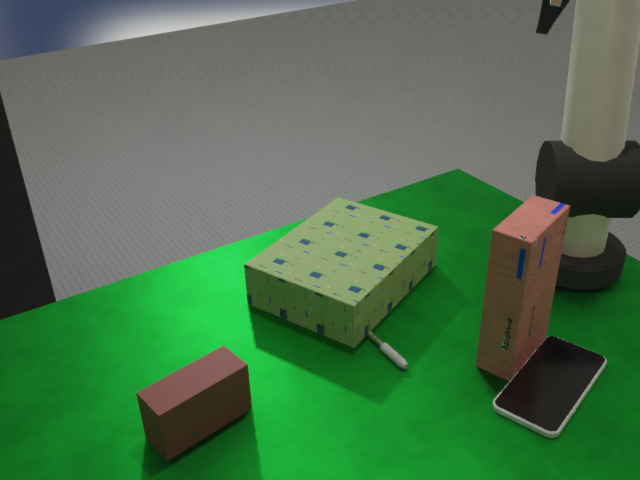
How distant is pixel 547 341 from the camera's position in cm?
80.0

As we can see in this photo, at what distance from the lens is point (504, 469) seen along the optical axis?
2.148 feet

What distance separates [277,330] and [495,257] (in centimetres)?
28.5

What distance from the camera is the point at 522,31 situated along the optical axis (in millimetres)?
4852

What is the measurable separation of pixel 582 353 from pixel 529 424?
0.14 metres

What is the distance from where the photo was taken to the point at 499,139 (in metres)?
3.23

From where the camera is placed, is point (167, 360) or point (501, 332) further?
point (167, 360)

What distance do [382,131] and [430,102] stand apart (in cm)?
48.0

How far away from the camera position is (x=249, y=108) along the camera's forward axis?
143.82 inches

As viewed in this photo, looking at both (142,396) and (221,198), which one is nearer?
(142,396)

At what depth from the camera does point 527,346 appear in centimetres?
76.7

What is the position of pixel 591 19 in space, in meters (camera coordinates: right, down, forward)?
(0.311, -0.252, 0.794)

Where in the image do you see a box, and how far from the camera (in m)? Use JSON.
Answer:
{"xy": [342, 269], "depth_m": 0.842}

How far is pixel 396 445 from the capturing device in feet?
2.24

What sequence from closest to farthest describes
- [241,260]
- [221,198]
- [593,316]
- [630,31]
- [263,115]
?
[630,31] < [593,316] < [241,260] < [221,198] < [263,115]

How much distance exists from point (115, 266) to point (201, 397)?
1793 millimetres

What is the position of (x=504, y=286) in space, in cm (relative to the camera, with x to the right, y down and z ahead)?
(18.8, 4.7, 70.7)

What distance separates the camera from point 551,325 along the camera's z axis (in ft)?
2.75
